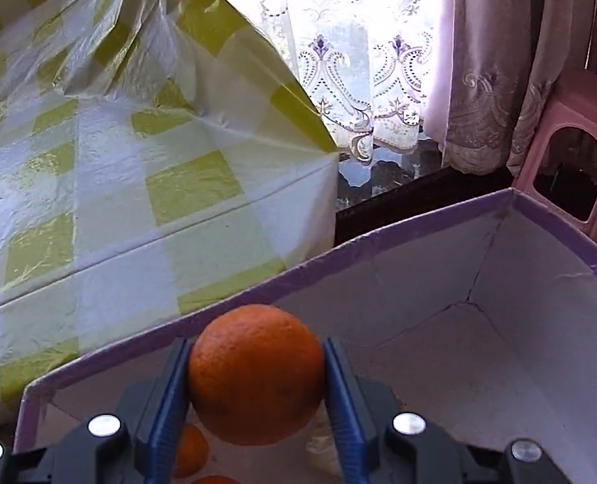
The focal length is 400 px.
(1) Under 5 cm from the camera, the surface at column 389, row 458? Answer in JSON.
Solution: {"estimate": false}
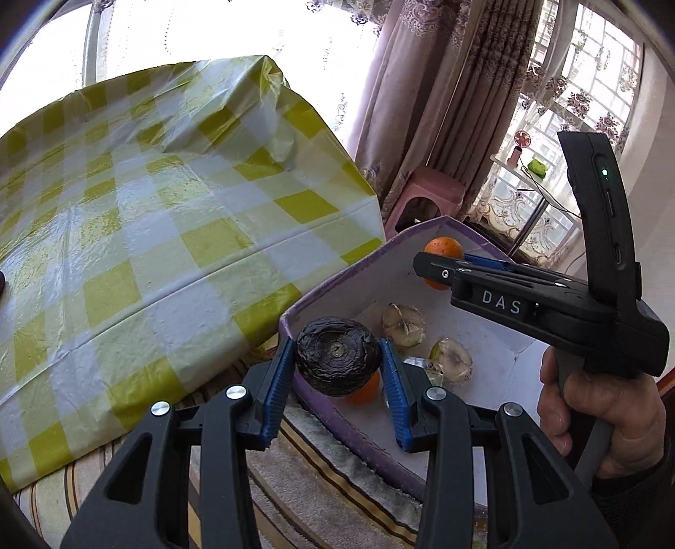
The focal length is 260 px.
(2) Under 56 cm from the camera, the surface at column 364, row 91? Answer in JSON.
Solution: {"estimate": false}
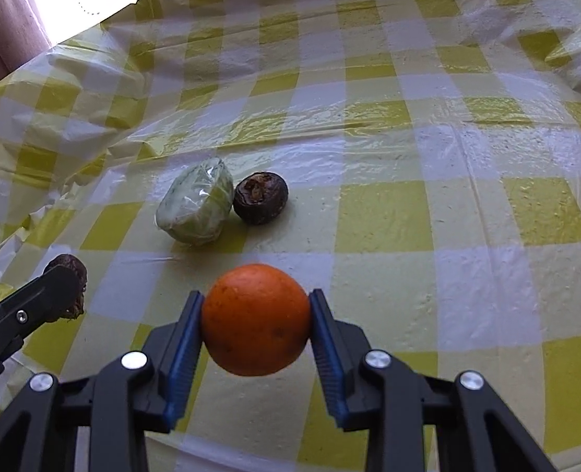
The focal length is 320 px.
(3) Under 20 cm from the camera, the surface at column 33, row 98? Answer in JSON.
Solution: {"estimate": false}
